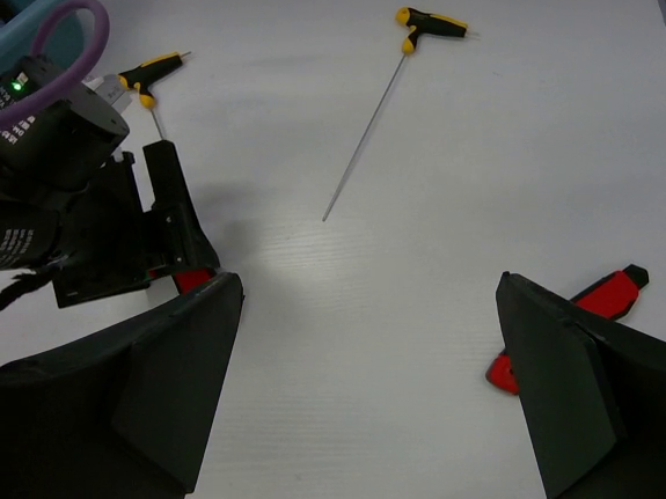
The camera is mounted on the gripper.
The TCP must translate sideways to align with the screwdriver near x=421, y=23, by 54 millimetres to the right.
Horizontally, the red utility knife near x=610, y=296 is offset from the gripper to the right.
Looking down the gripper's axis, the fingertips are behind the screwdriver near x=421, y=23 by 381 millimetres.
